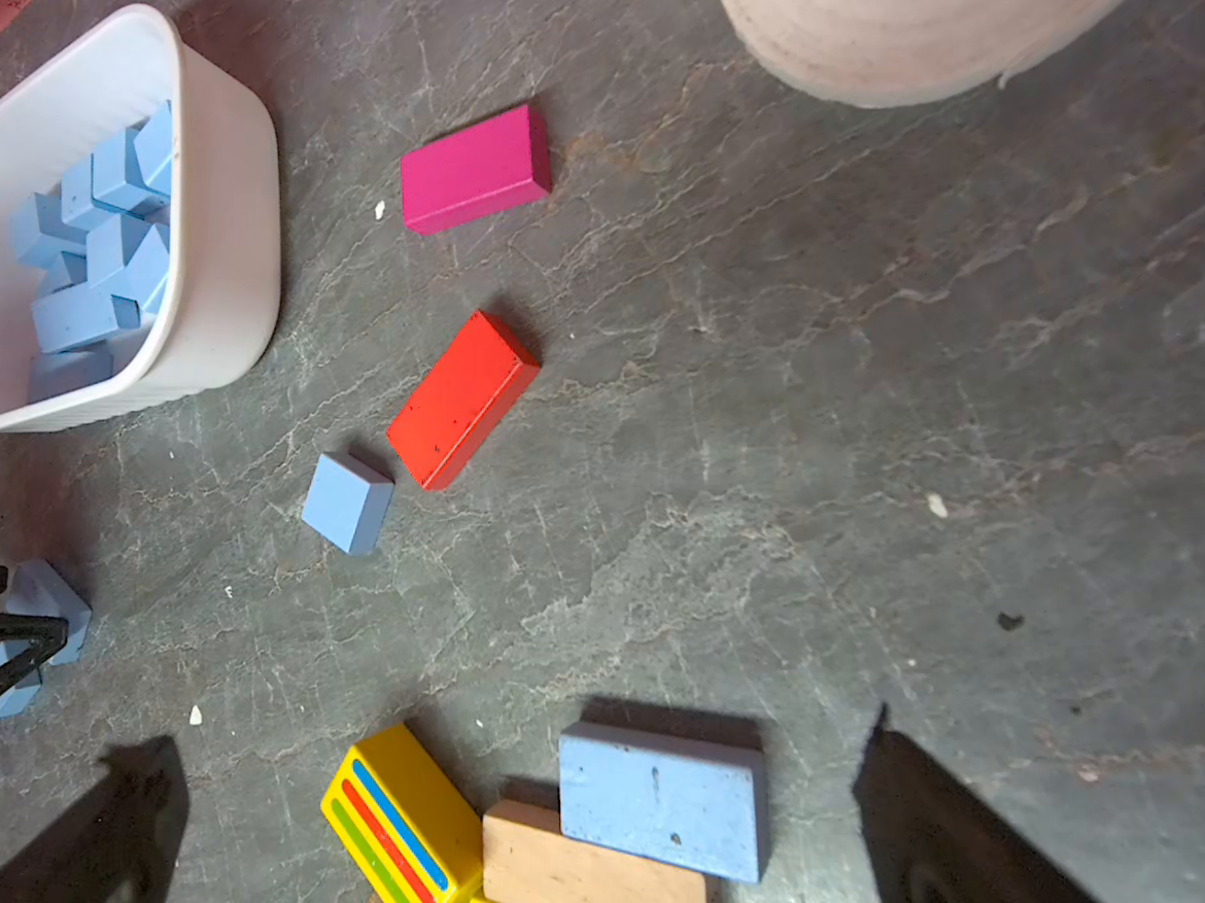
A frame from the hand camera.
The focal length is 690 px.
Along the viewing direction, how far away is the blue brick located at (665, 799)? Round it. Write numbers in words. Eight inches
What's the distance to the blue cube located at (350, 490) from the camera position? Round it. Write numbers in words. Eleven inches
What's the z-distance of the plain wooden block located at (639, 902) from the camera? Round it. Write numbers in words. Eight inches
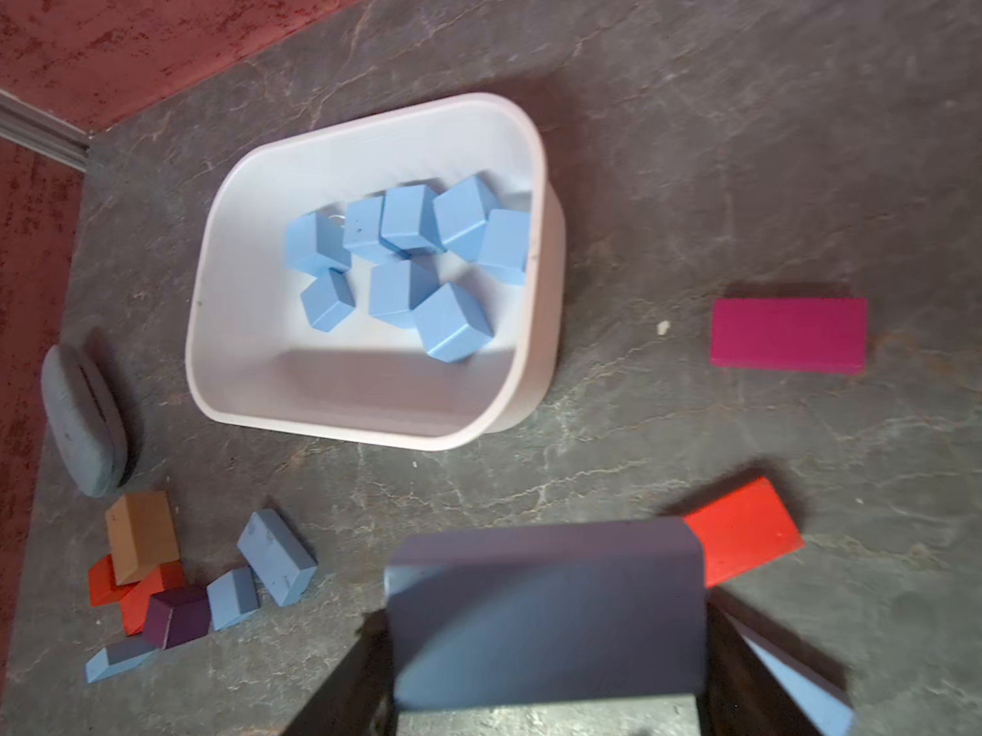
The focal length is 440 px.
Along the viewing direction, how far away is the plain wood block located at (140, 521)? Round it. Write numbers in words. Fourteen inches
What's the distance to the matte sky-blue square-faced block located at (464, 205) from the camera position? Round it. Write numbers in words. Ten inches
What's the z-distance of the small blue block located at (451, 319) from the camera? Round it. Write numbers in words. Ten inches
